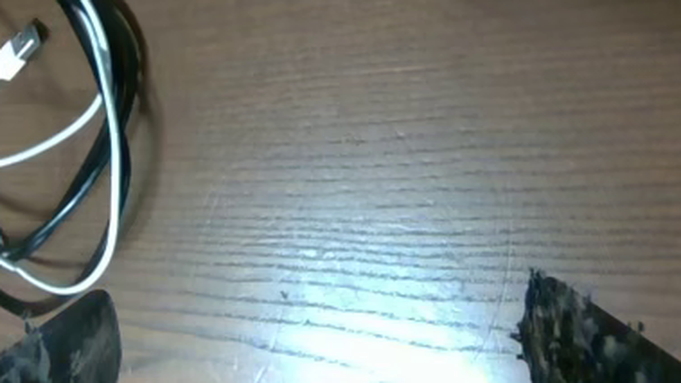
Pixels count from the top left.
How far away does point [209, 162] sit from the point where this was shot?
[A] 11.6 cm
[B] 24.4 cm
[B]

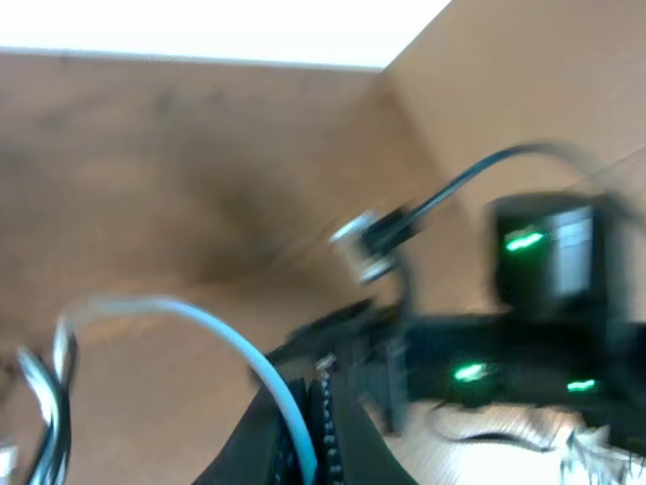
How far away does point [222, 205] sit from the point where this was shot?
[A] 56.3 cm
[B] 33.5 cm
[A]

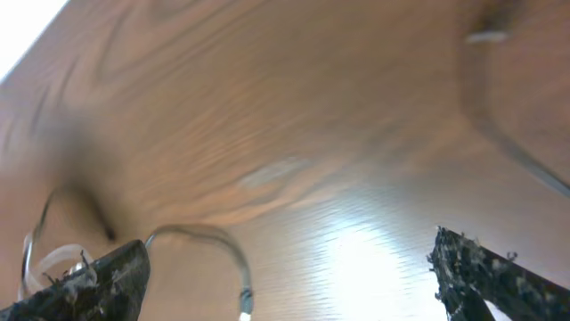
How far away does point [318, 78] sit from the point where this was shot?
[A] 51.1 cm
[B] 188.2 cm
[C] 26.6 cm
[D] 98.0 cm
[C]

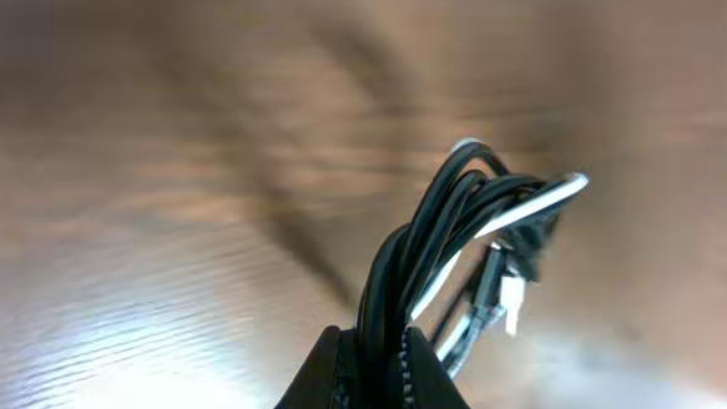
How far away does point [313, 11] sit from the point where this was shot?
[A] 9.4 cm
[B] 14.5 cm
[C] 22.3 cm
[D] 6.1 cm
[C]

